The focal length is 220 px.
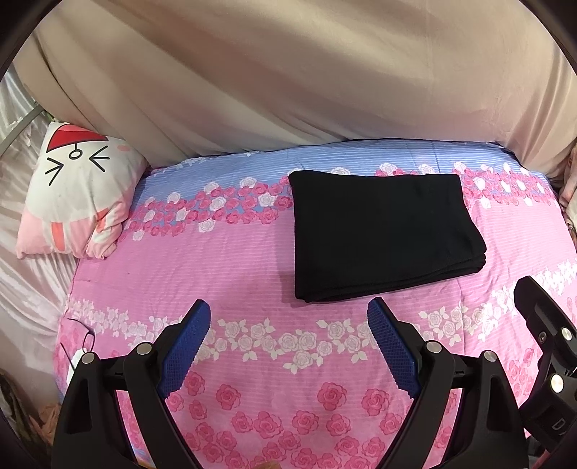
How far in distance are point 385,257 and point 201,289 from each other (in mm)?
291

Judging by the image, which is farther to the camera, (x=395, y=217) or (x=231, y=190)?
(x=231, y=190)

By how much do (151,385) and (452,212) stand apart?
39.5 centimetres

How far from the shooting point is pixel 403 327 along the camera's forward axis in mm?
86

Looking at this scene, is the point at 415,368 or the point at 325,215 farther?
the point at 325,215

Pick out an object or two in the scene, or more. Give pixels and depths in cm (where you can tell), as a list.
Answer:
- bed (216,274): 36.1 cm
- cat pillow (76,191)
- black pants (382,235): 29.7 cm

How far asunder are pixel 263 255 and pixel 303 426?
27.3cm

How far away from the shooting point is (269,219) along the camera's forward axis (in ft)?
1.34

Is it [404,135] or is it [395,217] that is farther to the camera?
[404,135]

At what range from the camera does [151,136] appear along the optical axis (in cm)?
43.4

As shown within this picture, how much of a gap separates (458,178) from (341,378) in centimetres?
37.7

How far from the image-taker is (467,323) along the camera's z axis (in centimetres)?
23.9

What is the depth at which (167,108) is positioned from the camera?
1.170 ft

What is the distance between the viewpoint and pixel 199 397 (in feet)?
0.82

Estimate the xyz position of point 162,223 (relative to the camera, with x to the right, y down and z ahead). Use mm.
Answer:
(-292, -43, 452)

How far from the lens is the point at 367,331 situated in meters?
0.27

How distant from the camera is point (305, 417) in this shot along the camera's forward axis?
0.23 m

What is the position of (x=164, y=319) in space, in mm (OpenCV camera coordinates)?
(-215, 132, 326)
